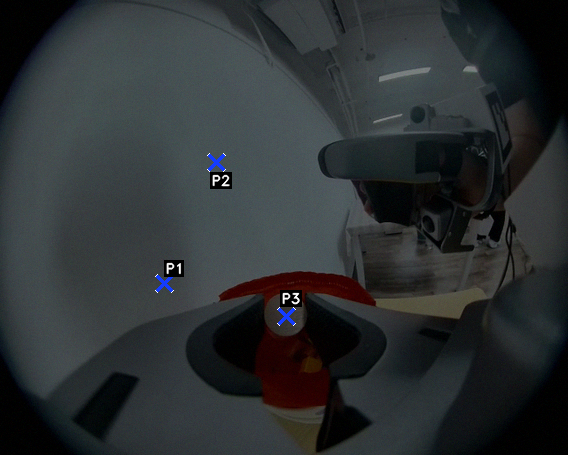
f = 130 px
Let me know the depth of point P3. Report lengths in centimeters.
9.7
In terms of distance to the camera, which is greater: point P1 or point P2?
point P2
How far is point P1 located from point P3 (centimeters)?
22.5
